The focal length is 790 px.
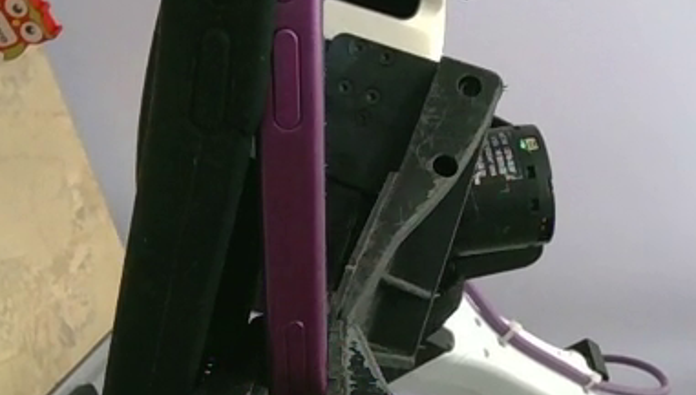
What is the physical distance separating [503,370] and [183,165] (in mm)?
405

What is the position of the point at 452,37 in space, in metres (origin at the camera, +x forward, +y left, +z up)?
(0.738, -0.097, 0.150)

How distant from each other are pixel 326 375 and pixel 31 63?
70.2cm

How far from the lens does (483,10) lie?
0.730m

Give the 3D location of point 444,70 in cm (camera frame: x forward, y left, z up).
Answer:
(26.3, -3.2, 4.2)

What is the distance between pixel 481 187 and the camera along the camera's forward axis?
0.339 metres

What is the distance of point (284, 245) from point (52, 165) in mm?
671

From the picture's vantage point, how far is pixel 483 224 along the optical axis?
1.131ft

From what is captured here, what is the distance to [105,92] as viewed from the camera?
2.553ft

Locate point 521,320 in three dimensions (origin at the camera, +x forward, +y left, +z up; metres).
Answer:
(0.792, -0.175, -0.125)

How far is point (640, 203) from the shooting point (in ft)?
2.490

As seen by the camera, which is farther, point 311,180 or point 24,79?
point 24,79

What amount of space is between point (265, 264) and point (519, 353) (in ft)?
1.347

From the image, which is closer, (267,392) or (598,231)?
(267,392)

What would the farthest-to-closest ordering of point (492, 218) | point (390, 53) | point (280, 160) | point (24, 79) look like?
point (24, 79), point (492, 218), point (390, 53), point (280, 160)

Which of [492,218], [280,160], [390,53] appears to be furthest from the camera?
[492,218]

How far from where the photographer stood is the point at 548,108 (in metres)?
0.746

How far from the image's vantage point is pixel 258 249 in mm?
99

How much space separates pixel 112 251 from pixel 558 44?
0.471 meters

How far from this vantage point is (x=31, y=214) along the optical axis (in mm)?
659

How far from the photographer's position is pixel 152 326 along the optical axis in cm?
9.8

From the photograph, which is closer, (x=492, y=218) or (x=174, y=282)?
(x=174, y=282)

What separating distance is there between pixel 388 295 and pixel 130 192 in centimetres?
59.5
